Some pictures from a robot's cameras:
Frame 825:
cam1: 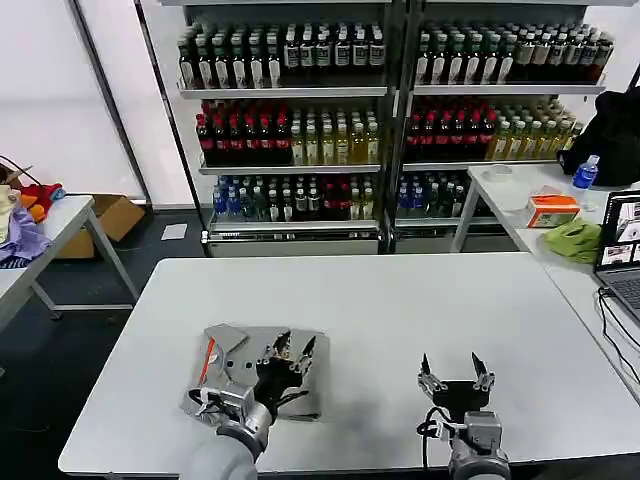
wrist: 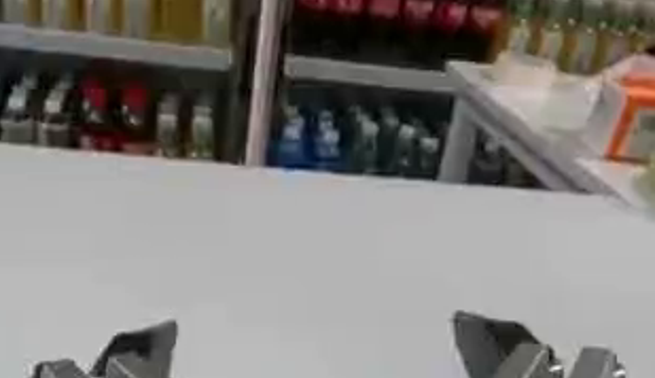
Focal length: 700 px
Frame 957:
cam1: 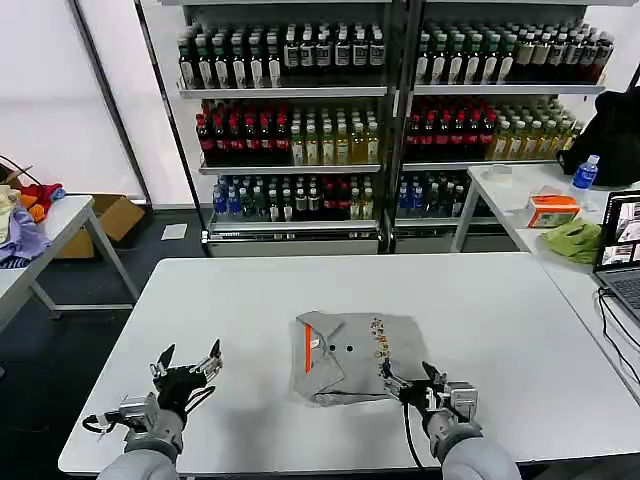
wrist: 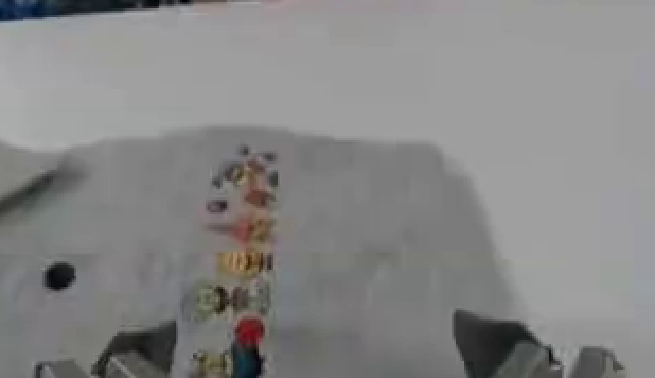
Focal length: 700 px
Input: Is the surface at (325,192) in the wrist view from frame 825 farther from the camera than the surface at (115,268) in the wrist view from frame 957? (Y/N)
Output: Y.
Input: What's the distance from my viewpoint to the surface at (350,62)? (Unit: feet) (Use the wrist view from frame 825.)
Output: 4.6 feet.
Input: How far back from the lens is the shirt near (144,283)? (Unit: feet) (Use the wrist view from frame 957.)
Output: 1.1 feet.
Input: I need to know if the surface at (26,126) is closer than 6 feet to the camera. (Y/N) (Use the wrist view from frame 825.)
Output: Y.
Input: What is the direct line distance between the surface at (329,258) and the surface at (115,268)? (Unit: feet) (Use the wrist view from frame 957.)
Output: 0.3 feet.
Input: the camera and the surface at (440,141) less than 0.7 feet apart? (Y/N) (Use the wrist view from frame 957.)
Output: N.
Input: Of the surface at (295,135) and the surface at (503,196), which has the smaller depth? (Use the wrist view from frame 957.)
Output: The surface at (503,196).
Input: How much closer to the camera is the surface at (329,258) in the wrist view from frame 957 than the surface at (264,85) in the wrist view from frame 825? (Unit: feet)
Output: 3.1 feet.
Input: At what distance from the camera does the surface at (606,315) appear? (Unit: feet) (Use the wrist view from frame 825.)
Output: 1.7 feet.
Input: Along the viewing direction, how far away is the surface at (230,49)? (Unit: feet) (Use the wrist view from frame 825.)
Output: 4.4 feet.
